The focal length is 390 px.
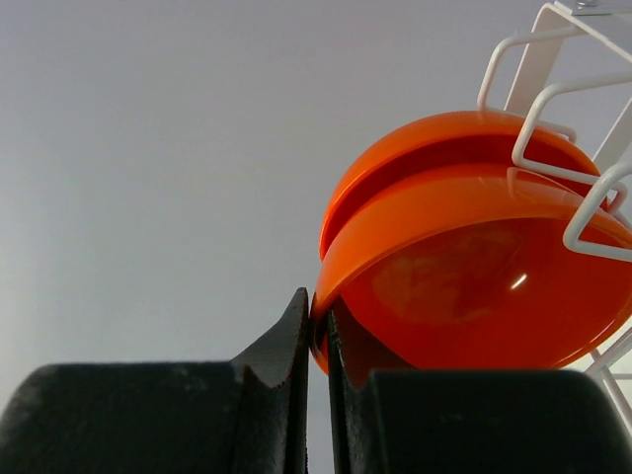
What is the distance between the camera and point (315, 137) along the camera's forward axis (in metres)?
0.35

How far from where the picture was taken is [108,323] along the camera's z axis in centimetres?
57.7

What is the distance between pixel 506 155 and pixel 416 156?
3.0cm

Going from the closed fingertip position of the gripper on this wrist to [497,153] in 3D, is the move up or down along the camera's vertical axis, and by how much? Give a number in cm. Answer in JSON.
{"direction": "up", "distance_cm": 4.8}

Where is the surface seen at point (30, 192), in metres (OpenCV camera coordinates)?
(-0.315, -0.055, 0.411)

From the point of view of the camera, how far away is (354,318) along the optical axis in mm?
108

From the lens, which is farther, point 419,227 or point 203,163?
point 203,163

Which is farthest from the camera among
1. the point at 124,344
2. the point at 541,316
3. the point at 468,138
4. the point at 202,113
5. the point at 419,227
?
the point at 124,344

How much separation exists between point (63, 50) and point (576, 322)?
15.65 inches

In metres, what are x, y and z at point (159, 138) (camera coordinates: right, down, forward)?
(-0.154, -0.098, 0.361)

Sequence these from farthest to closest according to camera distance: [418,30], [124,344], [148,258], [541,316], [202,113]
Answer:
[124,344] → [148,258] → [202,113] → [418,30] → [541,316]

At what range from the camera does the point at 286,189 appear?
38.4 centimetres

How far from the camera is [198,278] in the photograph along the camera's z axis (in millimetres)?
490

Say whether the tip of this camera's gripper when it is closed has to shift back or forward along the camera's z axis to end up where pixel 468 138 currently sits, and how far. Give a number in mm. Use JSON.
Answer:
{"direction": "back", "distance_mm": 22}

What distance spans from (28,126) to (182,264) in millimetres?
202

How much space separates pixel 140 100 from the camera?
0.34 metres

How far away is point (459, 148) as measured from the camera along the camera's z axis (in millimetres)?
130

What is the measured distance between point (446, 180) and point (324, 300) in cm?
5.2

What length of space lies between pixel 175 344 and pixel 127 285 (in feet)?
0.55

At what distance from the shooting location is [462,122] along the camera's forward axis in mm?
131

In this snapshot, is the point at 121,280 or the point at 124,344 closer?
the point at 121,280

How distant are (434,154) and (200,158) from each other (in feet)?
0.94

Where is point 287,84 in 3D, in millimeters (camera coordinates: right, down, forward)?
(-30, -133, 324)

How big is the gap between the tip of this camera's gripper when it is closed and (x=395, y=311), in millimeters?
49

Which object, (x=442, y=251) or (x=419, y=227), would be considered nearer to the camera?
(x=419, y=227)

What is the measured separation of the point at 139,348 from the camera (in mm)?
641

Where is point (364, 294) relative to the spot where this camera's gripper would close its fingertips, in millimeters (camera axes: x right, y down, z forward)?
(19, 5, 22)
